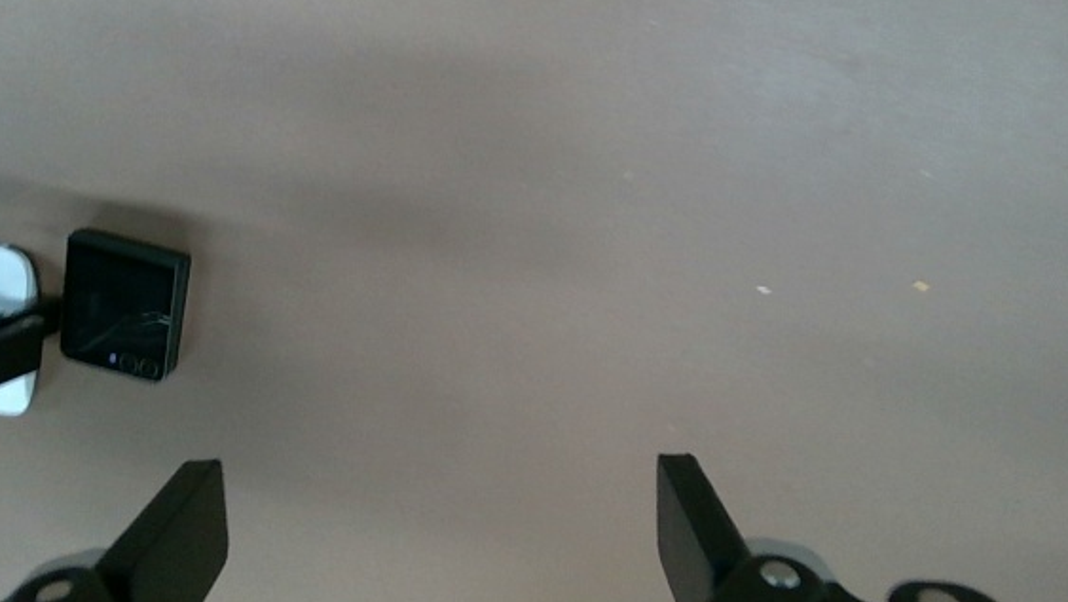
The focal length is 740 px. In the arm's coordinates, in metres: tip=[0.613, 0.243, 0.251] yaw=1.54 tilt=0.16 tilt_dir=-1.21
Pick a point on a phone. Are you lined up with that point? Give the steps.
Phone: at (126, 306)
Where the gripper would land: (533, 228)
Offset right in the image: about -0.246 m
Offset up in the image: about -0.049 m
Image right, in the arm's axes = (cos(yaw), sin(yaw)) = (cos(1.54), sin(1.54)) = (0.031, 1.000)
Image up, in the arm's axes = (-sin(yaw), cos(yaw)) = (-1.000, 0.031)
Move = offset right * image right + offset up * image up = -0.246 * (0.031, 1.000) + (-0.049) * (-1.000, 0.031) = (0.041, -0.248) m
New position = tip + move = (0.613, 0.243) + (0.041, -0.248) = (0.654, -0.005) m
Distance to move = sqrt(0.041^2 + (-0.248)^2) = 0.251 m
Lined up (within 0.02 m)? 0.251 >= 0.02, so no
